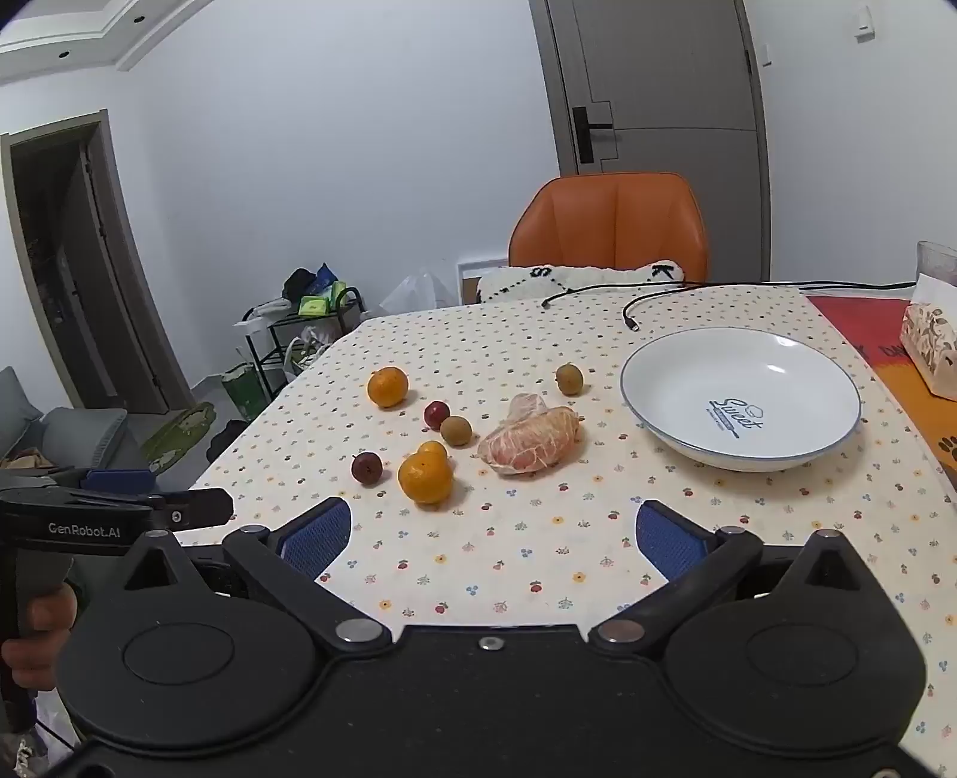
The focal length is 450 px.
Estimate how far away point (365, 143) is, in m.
1.679
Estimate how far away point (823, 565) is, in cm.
6.9
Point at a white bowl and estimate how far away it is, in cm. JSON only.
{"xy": [749, 401], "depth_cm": 34.6}
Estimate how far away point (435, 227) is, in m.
1.838
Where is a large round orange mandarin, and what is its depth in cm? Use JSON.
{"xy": [387, 387], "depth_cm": 44.2}
